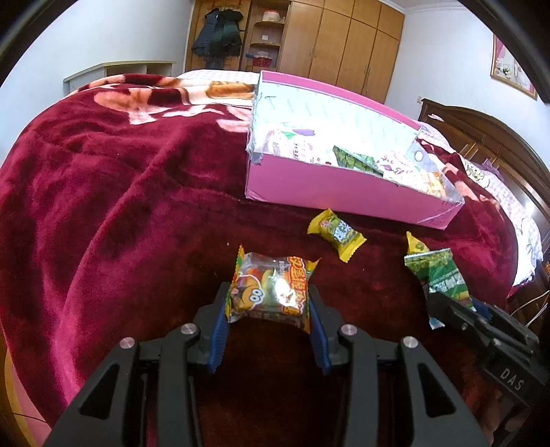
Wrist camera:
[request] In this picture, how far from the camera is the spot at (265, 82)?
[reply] 223 mm
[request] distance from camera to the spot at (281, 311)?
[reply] 99 mm
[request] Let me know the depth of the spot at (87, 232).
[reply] 117 mm
